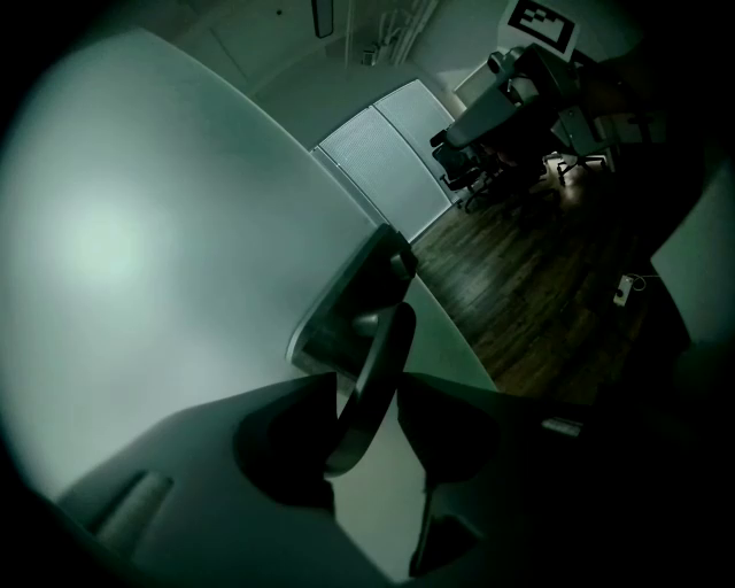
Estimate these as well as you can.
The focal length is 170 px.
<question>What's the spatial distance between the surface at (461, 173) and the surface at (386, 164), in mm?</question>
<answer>Estimated: 1134mm.</answer>
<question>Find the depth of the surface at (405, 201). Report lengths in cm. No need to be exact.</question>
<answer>It's about 260cm away.</answer>
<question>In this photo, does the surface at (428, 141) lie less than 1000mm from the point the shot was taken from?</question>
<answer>no</answer>
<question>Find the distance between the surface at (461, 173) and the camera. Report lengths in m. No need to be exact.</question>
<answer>About 2.01m.</answer>
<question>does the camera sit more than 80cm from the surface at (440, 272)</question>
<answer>yes</answer>
